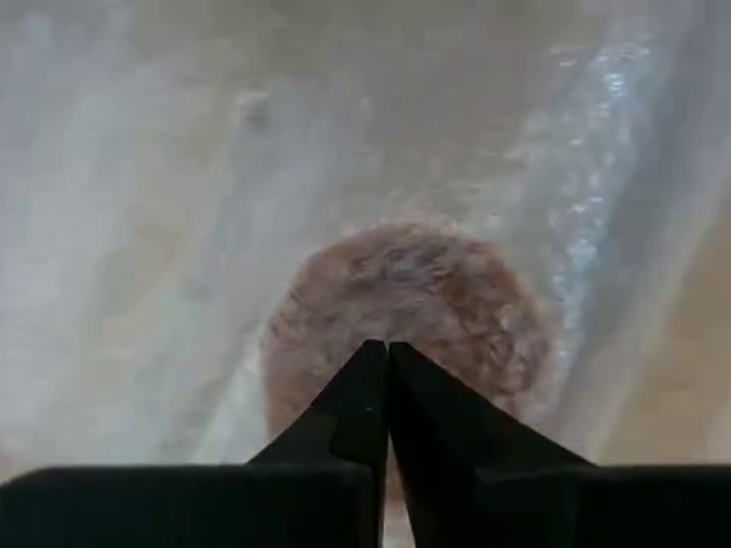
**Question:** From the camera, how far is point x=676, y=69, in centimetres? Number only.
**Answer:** 24.6

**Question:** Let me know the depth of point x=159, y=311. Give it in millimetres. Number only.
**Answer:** 248

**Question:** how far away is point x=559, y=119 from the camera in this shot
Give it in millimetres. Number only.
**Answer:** 246

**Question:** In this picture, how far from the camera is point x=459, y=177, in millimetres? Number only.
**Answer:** 247

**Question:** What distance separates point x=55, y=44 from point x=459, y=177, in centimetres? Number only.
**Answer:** 22.0

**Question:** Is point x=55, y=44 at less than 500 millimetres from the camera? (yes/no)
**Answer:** yes

